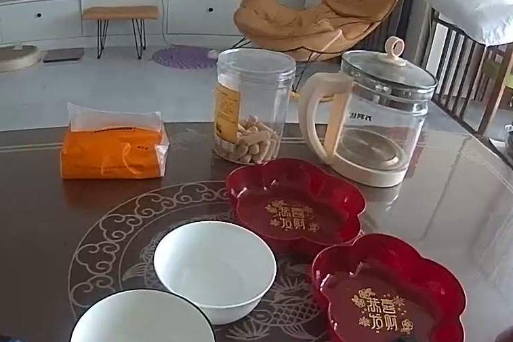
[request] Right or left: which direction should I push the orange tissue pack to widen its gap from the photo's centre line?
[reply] left
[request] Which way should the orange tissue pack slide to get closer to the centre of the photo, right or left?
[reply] right
